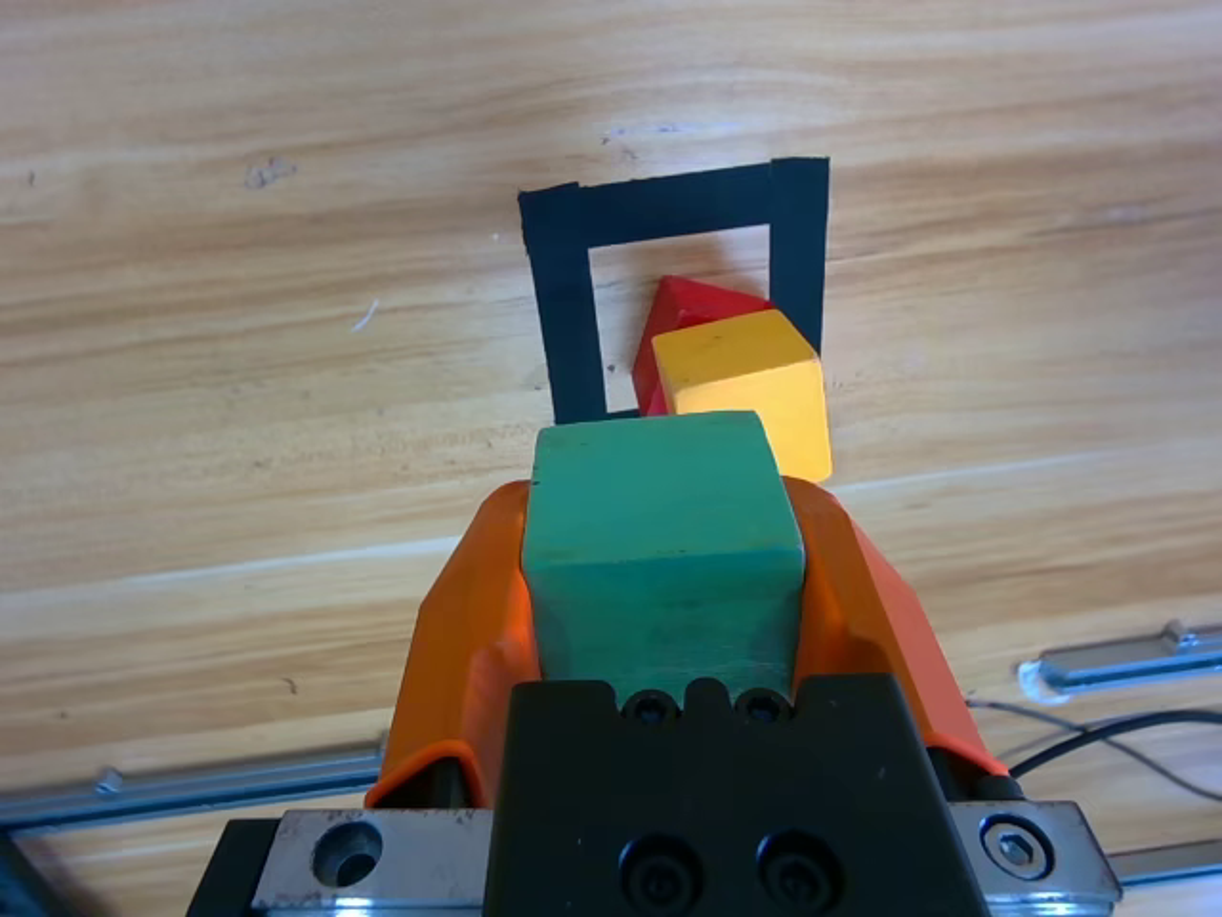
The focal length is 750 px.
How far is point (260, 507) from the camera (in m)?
0.294
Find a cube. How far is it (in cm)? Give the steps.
Location: (663, 545)
Opposite edges: (523, 565), (804, 551)
Apparent size = sqrt((804 - 523)^2 + (565 - 551)^2) = 281 px
True size: about 4.2 cm
Distance = focal length * true size / apparent size = 750 * 4.2 / 281 = 11.2 cm
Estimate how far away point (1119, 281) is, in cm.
27.5
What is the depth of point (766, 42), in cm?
22.7
